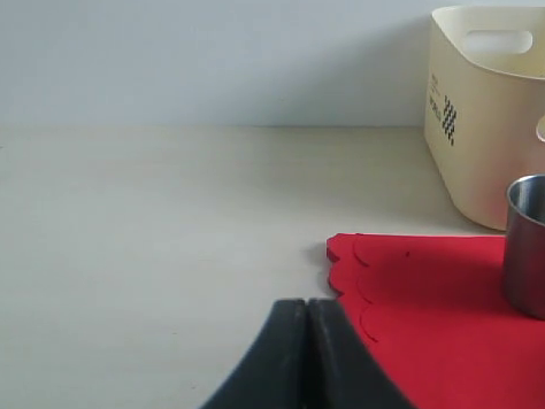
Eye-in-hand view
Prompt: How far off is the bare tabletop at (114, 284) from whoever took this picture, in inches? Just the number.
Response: 17.5

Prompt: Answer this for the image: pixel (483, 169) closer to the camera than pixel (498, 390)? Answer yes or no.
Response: no

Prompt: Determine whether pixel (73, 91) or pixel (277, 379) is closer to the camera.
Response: pixel (277, 379)

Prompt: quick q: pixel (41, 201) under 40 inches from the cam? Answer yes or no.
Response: yes

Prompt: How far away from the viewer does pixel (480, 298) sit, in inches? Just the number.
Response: 16.1

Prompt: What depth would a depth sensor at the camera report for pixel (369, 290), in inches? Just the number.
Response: 16.5

